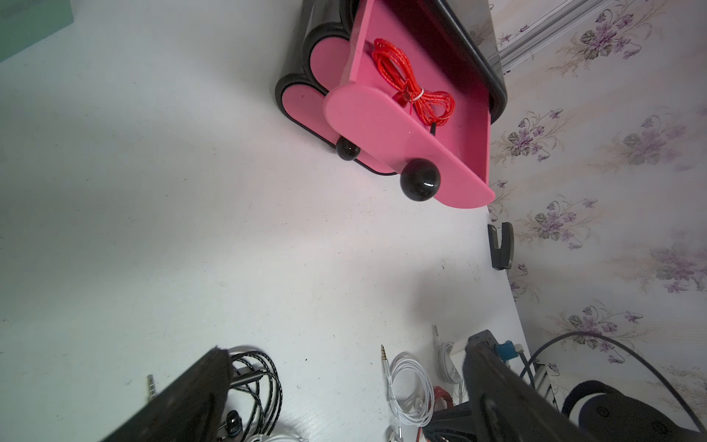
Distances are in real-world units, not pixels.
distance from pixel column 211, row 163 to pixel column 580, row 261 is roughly 0.765 m
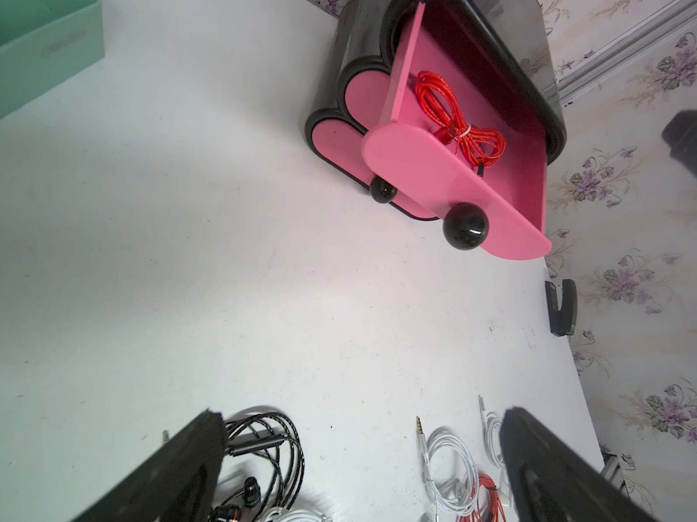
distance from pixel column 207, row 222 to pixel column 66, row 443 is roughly 0.148 m
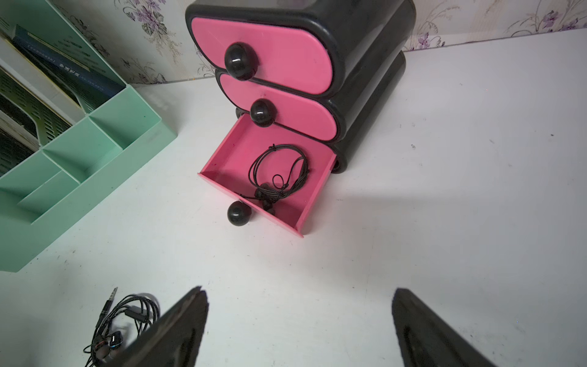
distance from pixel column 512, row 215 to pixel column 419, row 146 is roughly 0.119 m
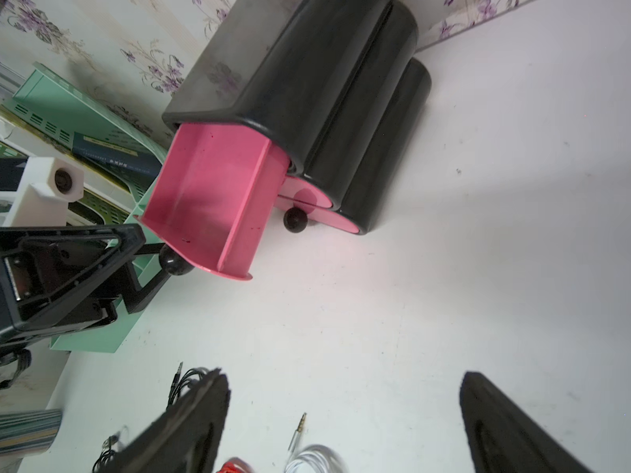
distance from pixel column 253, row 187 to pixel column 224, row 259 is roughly 0.051 m
